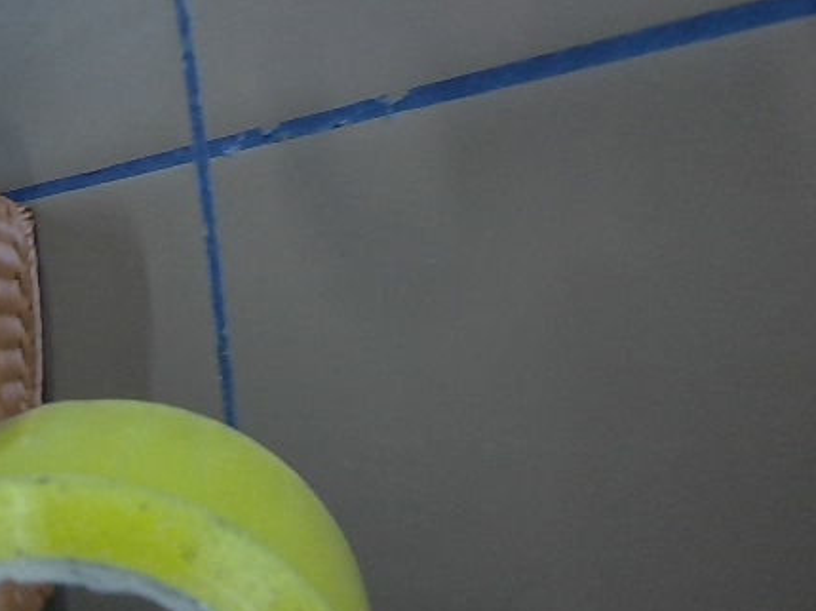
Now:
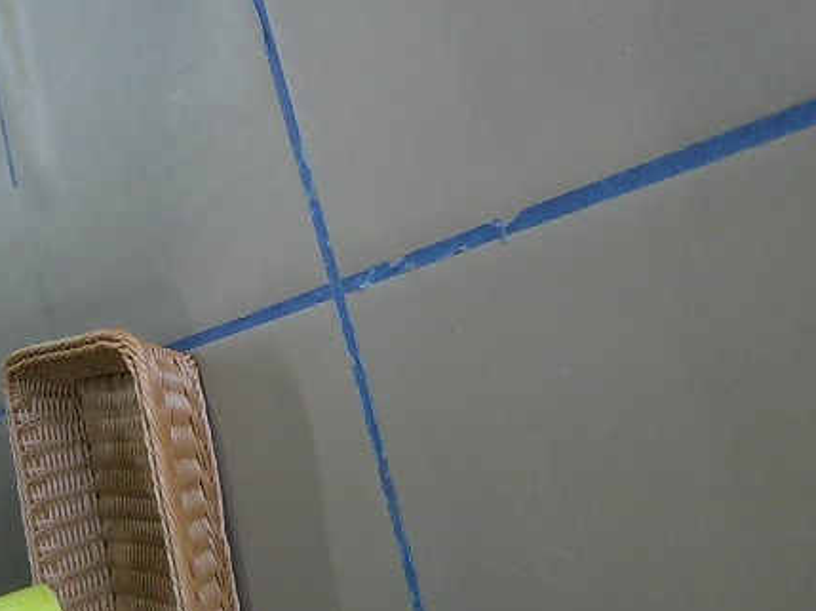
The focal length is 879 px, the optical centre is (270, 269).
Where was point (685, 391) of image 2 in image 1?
[544, 293]
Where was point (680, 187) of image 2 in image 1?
[578, 83]
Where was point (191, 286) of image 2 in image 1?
[36, 131]
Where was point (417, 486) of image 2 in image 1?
[254, 366]
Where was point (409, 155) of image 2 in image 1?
[302, 14]
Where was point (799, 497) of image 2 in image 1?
[635, 408]
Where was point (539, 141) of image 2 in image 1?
[442, 17]
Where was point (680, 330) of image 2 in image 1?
[550, 231]
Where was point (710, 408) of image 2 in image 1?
[565, 312]
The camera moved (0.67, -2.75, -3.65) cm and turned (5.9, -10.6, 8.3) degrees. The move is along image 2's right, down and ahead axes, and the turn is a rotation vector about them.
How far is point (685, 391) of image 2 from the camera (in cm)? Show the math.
Same point in image 1: (544, 293)
Lens distortion: small
With the camera's turn undone = (544, 293) rotated by (-5.9, 10.6, -8.3) degrees = (745, 334)
Disparity in x = 745 - 685 = 60 px
Pixels from centre = 745 - 270 = 475 px
Depth = (focal length * move right - pixels from centre * move ahead) / disparity = (879 * 0.67 - 475 * (-3.65)) / 60 = (588.93 - (-1733.75)) / 60 = 2322.68 / 60 = 38.7 cm
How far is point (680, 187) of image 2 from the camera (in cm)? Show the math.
Same point in image 1: (578, 83)
Lens distortion: small
With the camera's turn undone = (578, 83) rotated by (-5.9, 10.6, -8.3) degrees = (740, 107)
Disparity in y = 107 - 187 = -80 px
Pixels from centre = 107 - 269 = -162 px
Depth = (focal length * move down - pixels from centre * move ahead) / disparity = (879 * (-2.75) - (-162) * (-3.65)) / (-80) = (-2417.25 - 591.3) / (-80) = -3008.55 / (-80) = 37.6 cm
